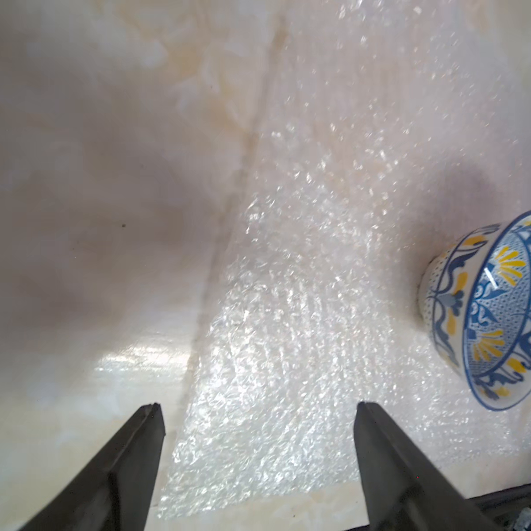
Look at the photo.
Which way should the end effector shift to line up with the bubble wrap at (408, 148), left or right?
Right.
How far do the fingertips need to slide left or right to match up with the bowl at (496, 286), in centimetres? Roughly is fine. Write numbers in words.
Right by nineteen centimetres.
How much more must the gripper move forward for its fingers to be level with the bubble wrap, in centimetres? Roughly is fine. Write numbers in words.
Thirteen centimetres.
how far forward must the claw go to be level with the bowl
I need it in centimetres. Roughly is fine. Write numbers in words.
Thirteen centimetres.
